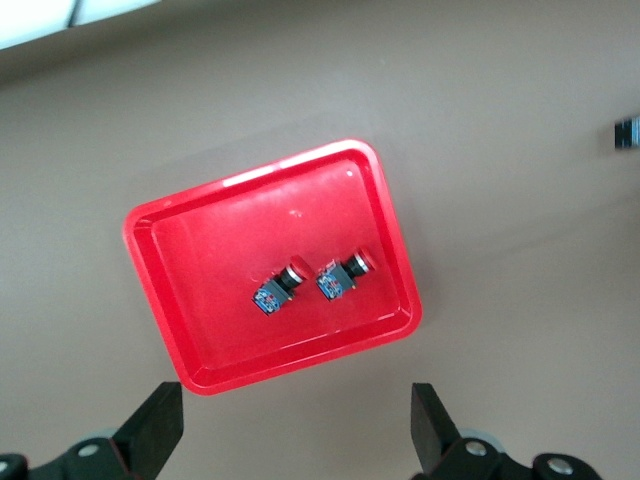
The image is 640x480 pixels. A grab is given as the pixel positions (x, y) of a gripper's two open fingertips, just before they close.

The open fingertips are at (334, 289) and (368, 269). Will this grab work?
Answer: No

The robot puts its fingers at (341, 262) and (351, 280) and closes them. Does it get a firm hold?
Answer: No

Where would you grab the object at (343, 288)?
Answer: [[335, 252], [357, 290]]

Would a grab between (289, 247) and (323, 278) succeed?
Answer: No

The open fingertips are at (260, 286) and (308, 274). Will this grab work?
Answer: No

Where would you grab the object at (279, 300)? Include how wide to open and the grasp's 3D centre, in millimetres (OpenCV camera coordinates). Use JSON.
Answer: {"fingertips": [[267, 268], [300, 300]], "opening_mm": 61, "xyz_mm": [-51, 52, 511]}

